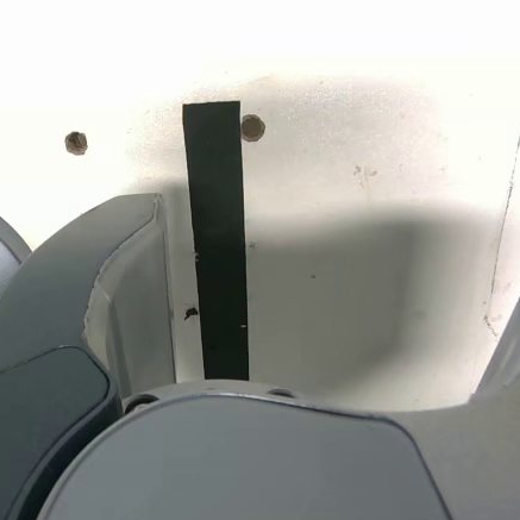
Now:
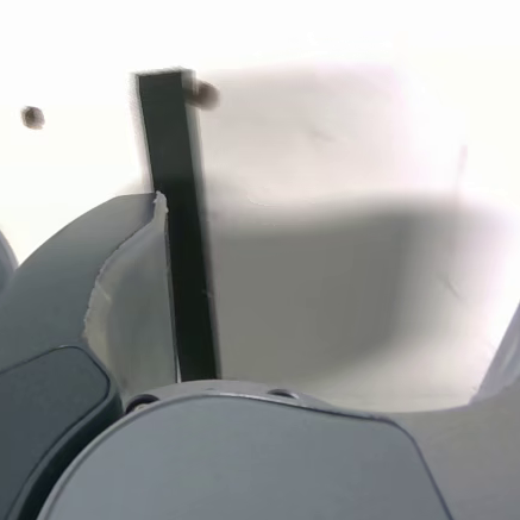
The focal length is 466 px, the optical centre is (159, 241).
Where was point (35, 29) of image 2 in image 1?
[82, 56]
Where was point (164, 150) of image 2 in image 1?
[206, 179]
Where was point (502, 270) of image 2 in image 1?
out of view
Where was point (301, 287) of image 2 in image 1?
[338, 319]
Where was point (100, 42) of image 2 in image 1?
[147, 70]
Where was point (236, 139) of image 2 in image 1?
[279, 170]
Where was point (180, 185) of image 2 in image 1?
[220, 213]
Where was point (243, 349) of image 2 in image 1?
[275, 380]
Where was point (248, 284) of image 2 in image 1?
[283, 315]
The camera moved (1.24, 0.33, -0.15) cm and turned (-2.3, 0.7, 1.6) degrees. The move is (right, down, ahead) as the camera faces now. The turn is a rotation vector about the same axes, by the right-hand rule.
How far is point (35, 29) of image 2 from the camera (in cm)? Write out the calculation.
Match in image 1: (82, 56)
Lens distortion: small
With the camera's turn undone = (82, 56) rotated by (2.3, -0.7, -1.6) degrees = (69, 36)
Parallax in x = 69 - 35 = 34 px
Pixels from centre = 69 - 159 = -90 px
Depth = (focal length × move right - pixels from centre × move ahead) / parallax = (466 × 1.24 - (-90) × (-0.15)) / 34 = (577.84 - 13.5) / 34 = 564.34 / 34 = 16.6 cm
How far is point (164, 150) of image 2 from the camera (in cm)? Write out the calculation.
Match in image 1: (206, 179)
Lens distortion: small
With the camera's turn undone = (206, 179) rotated by (2.3, -0.7, -1.6) degrees = (199, 159)
Parallax in x = 199 - 164 = 35 px
Pixels from centre = 199 - 159 = 40 px
Depth = (focal length × move right - pixels from centre × move ahead) / parallax = (466 × 1.24 - 40 × (-0.15)) / 35 = (577.84 - (-6)) / 35 = 583.84 / 35 = 16.7 cm
